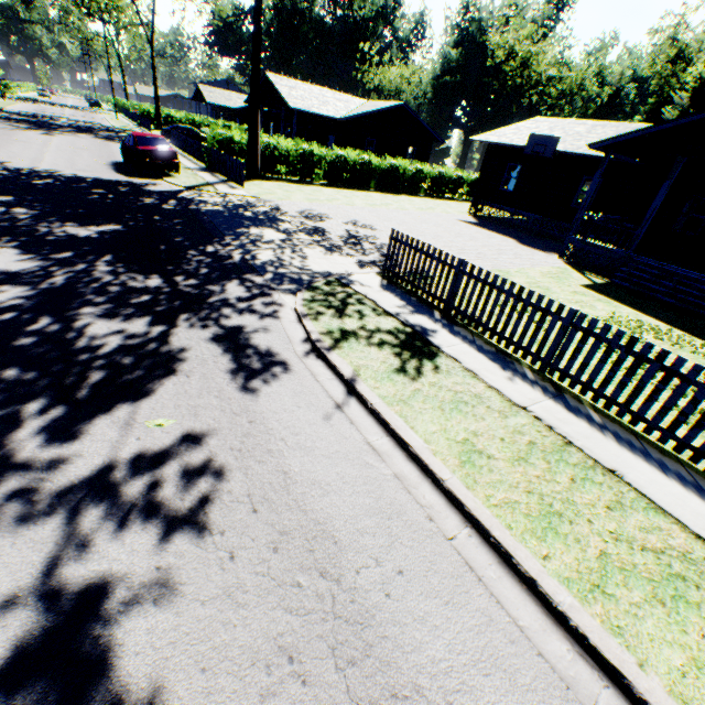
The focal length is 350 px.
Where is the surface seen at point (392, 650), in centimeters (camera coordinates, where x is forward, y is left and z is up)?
(250, -29, -211)

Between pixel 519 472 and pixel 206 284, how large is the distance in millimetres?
6478

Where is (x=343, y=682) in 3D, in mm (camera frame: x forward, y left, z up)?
(2307, 61, -2159)

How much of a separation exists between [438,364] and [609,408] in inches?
106

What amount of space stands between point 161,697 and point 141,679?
17 centimetres

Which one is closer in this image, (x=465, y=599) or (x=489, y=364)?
(x=465, y=599)

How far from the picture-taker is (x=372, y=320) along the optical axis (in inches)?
273

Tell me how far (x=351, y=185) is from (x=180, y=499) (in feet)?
94.0

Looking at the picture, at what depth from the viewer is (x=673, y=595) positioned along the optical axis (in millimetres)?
3092

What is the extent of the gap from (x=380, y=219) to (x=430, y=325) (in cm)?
1172

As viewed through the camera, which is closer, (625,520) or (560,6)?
(625,520)

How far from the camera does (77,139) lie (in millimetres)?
24312

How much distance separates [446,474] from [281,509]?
1.79 m

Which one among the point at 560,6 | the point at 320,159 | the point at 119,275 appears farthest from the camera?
the point at 560,6

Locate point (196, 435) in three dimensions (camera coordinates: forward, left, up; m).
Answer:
(3.86, 1.71, -0.91)

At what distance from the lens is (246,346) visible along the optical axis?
5531 mm

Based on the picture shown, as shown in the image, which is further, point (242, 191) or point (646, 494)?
point (242, 191)

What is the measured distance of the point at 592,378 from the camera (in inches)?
223

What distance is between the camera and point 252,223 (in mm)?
12078

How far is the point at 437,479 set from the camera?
12.6 feet

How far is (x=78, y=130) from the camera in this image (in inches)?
1155

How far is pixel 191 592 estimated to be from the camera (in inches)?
102

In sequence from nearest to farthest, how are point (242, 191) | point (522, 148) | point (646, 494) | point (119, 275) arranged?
point (646, 494)
point (119, 275)
point (242, 191)
point (522, 148)
